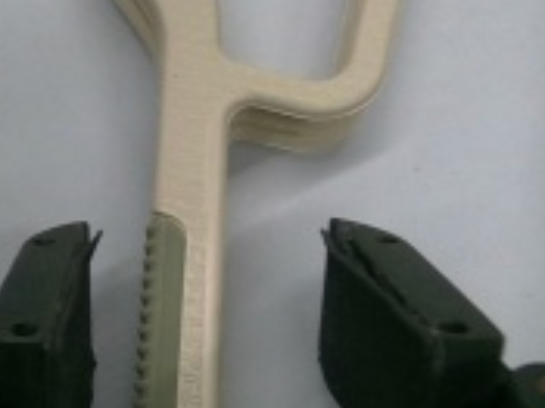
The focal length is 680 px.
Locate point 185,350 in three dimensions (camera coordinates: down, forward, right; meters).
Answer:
(0.021, 0.097, -0.013)

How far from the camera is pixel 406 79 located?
0.13 m

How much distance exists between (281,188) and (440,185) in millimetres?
27

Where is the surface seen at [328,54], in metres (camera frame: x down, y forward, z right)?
(-0.028, 0.132, 0.010)

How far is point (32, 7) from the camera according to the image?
0.427 ft

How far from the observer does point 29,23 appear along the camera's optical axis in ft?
0.42

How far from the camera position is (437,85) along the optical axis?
13.2 centimetres

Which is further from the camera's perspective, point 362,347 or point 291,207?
point 291,207

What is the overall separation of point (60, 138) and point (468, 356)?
8.2 cm

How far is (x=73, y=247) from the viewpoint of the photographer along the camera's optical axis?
86mm

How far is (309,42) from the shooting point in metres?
0.13

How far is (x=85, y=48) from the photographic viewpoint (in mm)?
128

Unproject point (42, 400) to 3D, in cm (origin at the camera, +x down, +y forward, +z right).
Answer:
(2.1, 6.9, -2.5)

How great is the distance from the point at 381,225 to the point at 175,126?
0.04m

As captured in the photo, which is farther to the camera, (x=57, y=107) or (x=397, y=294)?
(x=57, y=107)

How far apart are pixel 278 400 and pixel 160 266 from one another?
0.03 m

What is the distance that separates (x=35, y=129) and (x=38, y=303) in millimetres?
55

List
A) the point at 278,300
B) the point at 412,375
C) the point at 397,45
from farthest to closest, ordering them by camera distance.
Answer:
the point at 397,45
the point at 278,300
the point at 412,375

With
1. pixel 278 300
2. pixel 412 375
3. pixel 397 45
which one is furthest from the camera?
pixel 397 45

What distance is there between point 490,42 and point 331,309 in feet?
0.24

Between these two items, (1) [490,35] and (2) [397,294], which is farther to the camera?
(1) [490,35]

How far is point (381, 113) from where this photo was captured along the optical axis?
0.13 metres

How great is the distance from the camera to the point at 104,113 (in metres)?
0.12
